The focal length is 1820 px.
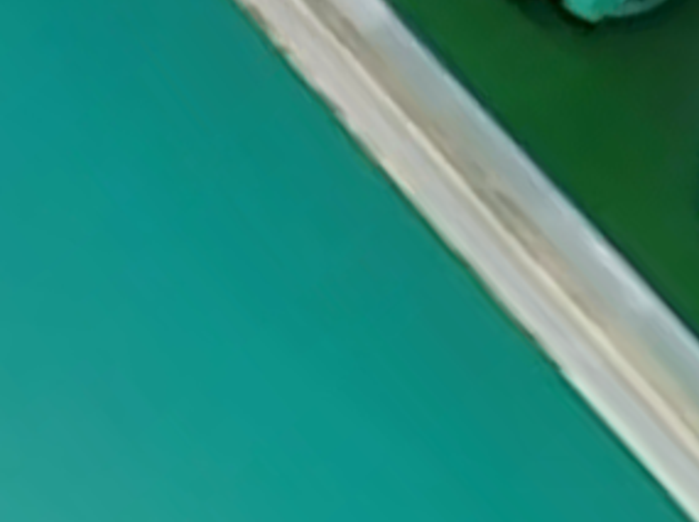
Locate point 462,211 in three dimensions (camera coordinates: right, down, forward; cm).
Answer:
(3.0, -1.3, 49.5)

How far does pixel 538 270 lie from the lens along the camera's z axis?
0.48 m

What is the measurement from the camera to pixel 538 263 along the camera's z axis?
48.7 centimetres

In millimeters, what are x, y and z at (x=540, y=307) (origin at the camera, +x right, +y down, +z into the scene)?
(50, 12, 479)

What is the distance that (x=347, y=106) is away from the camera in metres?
0.52

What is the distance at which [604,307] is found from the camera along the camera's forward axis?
481 millimetres

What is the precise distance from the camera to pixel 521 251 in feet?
1.60

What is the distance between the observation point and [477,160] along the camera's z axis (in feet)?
1.66

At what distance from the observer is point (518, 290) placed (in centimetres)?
48.1

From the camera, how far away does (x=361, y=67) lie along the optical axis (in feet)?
1.72

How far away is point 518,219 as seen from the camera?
49.4 cm
